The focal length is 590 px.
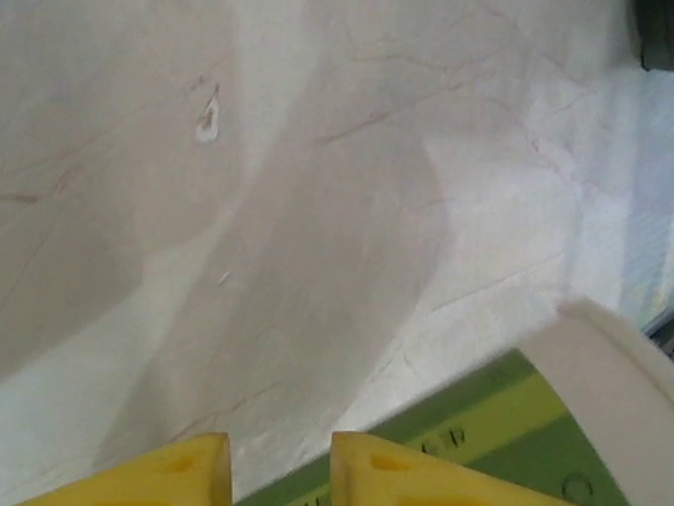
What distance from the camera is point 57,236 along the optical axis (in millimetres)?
99

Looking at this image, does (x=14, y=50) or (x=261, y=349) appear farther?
(x=261, y=349)

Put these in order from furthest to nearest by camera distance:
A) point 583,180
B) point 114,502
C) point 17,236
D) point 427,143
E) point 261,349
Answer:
point 583,180 → point 427,143 → point 261,349 → point 17,236 → point 114,502

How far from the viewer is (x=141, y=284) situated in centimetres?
11.5

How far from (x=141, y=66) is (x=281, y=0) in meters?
0.036

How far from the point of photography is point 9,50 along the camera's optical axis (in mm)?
85

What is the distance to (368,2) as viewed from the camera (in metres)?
0.140

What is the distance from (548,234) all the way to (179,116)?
0.611 feet

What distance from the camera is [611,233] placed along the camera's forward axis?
0.312 meters

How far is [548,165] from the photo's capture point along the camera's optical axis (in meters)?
0.236

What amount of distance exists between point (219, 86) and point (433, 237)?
0.095m

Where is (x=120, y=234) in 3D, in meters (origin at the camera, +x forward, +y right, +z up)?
(0.108, -0.041, 0.003)

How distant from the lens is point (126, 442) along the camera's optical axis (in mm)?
123

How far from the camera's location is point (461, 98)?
180 millimetres

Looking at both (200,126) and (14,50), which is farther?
(200,126)

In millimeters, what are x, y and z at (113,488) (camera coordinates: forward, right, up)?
(70, -27, -29)

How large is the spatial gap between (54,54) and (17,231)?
30mm
